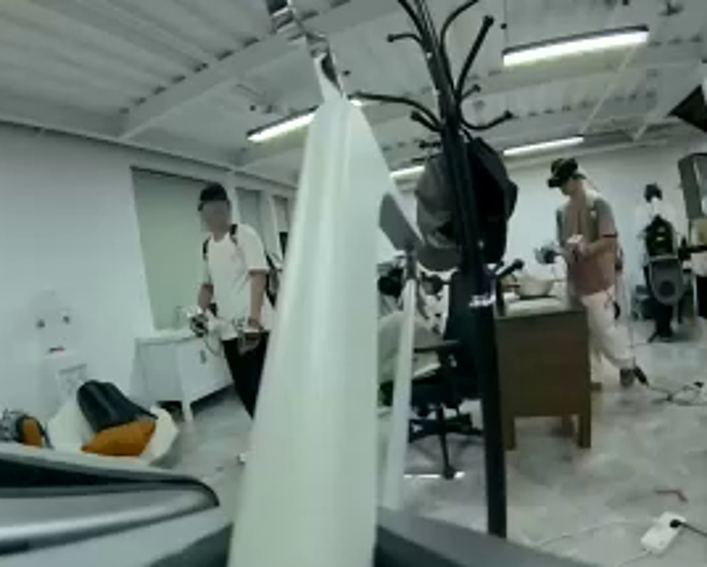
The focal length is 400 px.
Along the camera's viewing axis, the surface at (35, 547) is 5 centimetres out.
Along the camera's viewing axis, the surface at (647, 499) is 138 centimetres out.
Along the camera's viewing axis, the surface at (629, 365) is 256 centimetres out.
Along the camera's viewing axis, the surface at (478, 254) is 86 centimetres out.
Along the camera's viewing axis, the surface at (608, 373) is 299 centimetres out.
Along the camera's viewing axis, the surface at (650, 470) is 158 centimetres out.
